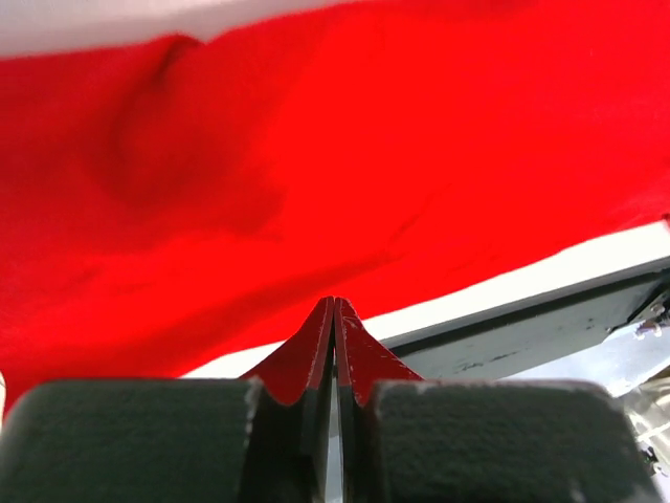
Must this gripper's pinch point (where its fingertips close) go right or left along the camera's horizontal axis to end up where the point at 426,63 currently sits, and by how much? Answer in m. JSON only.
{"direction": "right", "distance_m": 0.029}

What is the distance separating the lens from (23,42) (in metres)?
0.100

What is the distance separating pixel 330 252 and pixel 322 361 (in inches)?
3.91

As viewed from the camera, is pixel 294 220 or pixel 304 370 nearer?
pixel 304 370

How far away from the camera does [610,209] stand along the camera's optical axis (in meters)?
0.251

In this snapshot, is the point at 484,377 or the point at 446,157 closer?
the point at 446,157

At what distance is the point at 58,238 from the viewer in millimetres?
121

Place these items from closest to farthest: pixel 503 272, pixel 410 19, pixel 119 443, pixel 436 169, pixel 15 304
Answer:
1. pixel 119 443
2. pixel 410 19
3. pixel 15 304
4. pixel 436 169
5. pixel 503 272

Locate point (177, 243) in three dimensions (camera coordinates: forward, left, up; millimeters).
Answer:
(146, 57, 5)

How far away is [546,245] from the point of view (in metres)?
0.260

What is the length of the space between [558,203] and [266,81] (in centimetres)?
18.6

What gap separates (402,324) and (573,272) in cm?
15.5

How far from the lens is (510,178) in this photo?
0.195 metres

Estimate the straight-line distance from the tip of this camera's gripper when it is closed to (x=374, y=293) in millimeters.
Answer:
83

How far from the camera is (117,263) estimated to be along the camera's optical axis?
5.55 inches

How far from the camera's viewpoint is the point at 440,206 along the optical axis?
7.57 inches

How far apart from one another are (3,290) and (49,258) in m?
0.021

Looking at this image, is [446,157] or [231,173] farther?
[446,157]

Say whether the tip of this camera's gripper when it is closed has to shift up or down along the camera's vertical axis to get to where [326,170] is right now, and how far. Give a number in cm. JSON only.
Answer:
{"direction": "up", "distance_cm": 4.8}

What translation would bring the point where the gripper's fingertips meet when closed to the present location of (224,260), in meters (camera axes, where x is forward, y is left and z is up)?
(0.017, 0.044, 0.016)

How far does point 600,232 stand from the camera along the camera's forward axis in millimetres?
273

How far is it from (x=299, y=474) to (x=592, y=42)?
0.171 m

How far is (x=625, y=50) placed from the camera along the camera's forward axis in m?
0.156

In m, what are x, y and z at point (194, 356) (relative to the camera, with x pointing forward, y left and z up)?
(0.199, 0.070, -0.048)

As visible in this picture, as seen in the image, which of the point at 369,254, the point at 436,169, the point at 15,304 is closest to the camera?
the point at 15,304

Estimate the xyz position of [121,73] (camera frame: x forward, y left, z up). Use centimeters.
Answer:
(9.7, 5.1, 4.4)

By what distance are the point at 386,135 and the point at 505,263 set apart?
153 millimetres
